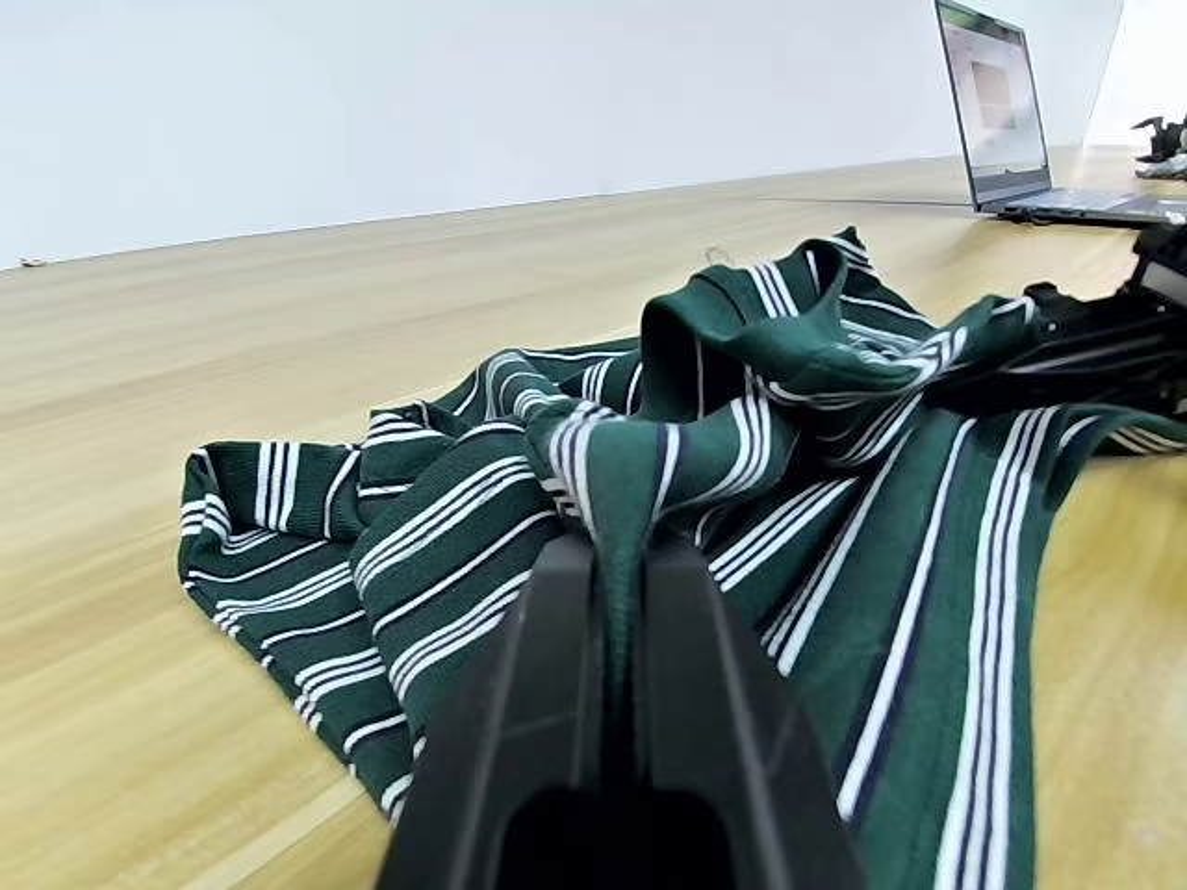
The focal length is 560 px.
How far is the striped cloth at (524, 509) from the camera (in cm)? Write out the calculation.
Actual size ≈ 23.3 cm
Opposite edges: (189, 461), (1035, 583)
Size in pixels = sqrt((1035 - 189)^2 + (583 - 461)^2) = 855 px
Depth = focal length * actual size / size in pixels = 560 * 23.3 / 855 = 15.3 cm
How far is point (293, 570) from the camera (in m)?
0.149
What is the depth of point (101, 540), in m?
0.181
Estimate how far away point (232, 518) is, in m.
0.172
